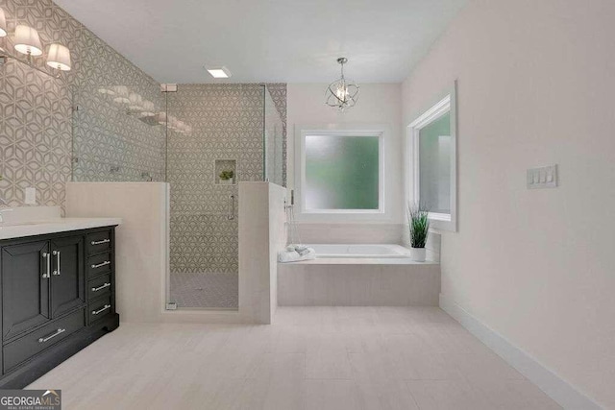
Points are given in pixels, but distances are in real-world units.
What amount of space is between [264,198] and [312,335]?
1.15 m

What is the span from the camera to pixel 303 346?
8.82 ft

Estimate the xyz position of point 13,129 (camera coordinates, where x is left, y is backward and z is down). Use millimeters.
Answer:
(2010, -2658, -520)

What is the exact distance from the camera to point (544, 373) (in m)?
2.07

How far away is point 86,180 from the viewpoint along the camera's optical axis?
3381mm

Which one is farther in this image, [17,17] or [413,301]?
[413,301]

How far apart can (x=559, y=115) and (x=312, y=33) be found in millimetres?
2271

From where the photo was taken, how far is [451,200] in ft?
11.0

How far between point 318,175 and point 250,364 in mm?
3157

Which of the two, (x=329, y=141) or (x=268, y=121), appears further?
(x=329, y=141)

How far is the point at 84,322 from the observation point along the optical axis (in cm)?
271

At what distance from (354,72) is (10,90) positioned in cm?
331

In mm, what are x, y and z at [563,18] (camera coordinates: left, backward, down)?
(-1275, -1933, -928)

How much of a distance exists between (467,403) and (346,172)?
11.8 ft

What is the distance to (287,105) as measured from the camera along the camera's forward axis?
505 cm

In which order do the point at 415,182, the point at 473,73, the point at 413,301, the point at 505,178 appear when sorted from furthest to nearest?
the point at 415,182 → the point at 413,301 → the point at 473,73 → the point at 505,178

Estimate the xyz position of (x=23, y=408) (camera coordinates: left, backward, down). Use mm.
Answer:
(1413, -1932, 1014)

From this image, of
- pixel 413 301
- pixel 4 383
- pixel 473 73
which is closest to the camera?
pixel 4 383

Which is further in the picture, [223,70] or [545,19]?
[223,70]

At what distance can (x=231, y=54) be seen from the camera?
4031mm

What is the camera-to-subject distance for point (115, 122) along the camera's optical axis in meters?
3.75

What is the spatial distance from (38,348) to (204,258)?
1.45 m

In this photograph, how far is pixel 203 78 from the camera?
474cm
